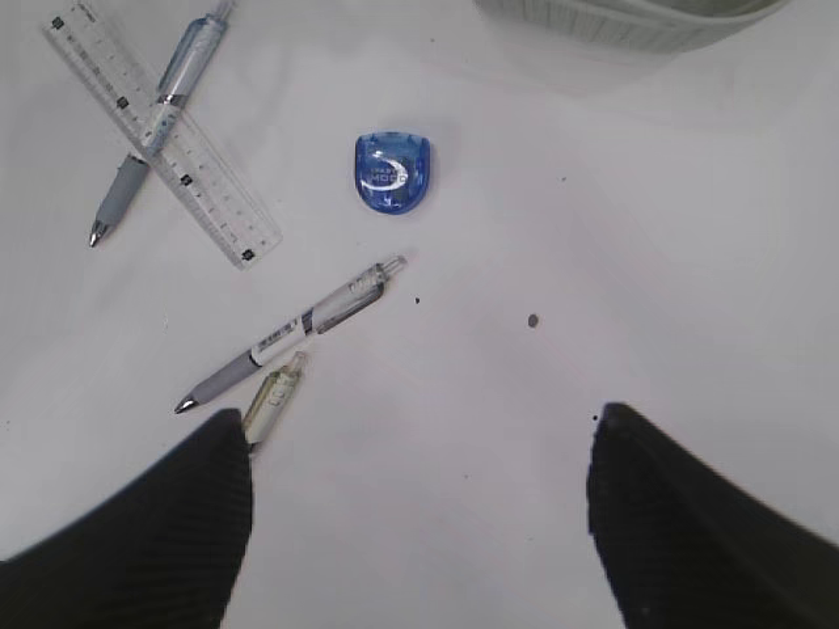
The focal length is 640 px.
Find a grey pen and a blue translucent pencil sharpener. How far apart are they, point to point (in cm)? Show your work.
Grey pen: pixel (365, 288), depth ≈ 33.1 cm
Blue translucent pencil sharpener: pixel (391, 160), depth ≈ 31.4 cm
Difference in the image plane ≈ 6.4 cm
Depth difference = 33.1 - 31.4 = 1.7 cm
Total distance = √(difference in the image plane² + depth difference²) = √(6.4² + 1.7²) = 6.6 cm
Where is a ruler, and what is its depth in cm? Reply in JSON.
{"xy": [85, 38], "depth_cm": 34.8}
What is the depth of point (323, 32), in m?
0.332
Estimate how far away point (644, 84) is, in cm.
31.2
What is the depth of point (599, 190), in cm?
31.9
